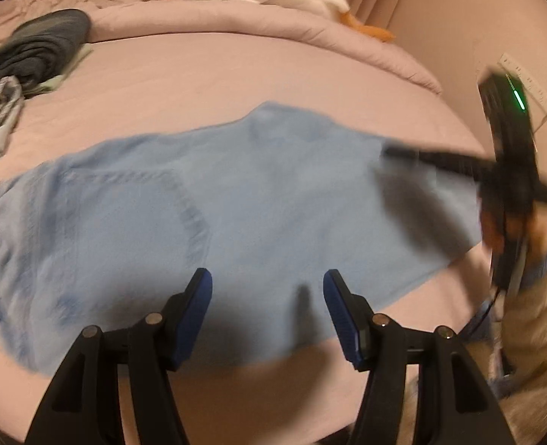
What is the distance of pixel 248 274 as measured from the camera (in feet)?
0.473

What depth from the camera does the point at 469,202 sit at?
28.5 cm

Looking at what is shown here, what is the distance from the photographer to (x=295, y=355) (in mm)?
124

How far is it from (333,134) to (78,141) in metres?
0.277

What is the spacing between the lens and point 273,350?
123 millimetres

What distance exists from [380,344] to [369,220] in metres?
0.147

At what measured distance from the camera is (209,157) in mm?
185

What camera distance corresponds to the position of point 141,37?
313 mm

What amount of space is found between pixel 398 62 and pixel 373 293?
0.786m

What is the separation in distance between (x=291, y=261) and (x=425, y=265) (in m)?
0.139

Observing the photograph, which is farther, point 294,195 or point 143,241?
point 294,195

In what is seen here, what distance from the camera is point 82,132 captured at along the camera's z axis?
163 millimetres

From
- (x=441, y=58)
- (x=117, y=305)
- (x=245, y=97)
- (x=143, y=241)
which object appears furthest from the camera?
(x=441, y=58)

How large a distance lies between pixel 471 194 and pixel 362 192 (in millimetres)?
285

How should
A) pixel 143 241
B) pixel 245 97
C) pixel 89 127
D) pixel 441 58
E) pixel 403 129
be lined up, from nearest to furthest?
pixel 143 241 → pixel 89 127 → pixel 245 97 → pixel 403 129 → pixel 441 58

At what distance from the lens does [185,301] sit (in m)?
0.084

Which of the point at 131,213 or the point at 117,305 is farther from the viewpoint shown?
the point at 131,213

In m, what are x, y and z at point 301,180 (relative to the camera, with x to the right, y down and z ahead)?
(0.025, -0.036, 0.199)

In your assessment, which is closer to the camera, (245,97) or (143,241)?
(143,241)

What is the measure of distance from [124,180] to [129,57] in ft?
0.977

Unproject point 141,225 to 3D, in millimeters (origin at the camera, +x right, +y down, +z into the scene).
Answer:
(-87, 3, 138)

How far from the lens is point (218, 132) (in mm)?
201

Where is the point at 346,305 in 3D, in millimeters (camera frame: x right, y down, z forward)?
(29, 33, 86)
